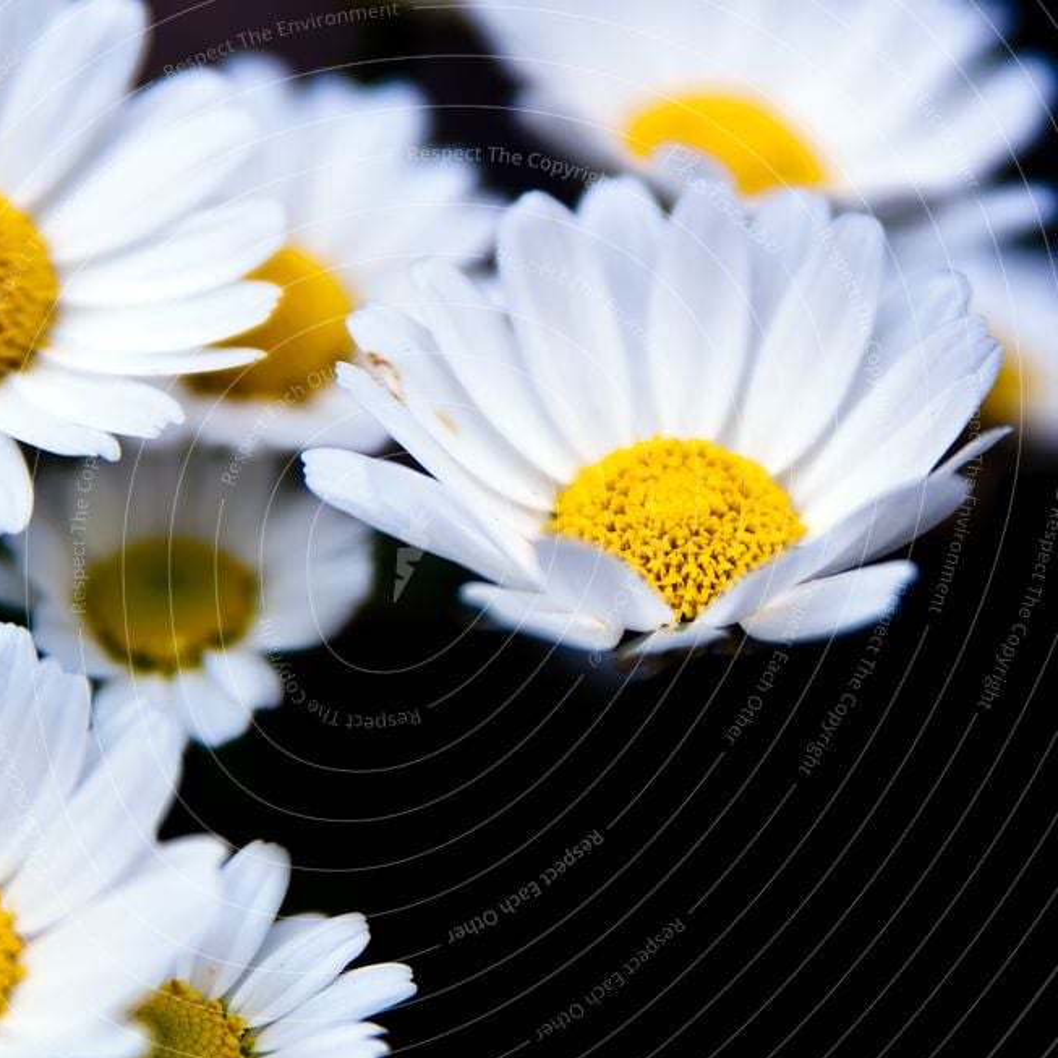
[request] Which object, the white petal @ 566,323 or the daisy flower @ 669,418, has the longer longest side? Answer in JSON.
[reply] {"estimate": "daisy flower"}
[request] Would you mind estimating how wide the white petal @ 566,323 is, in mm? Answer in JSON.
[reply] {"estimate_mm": 6}
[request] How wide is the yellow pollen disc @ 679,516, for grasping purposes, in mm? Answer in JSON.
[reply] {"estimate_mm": 15}
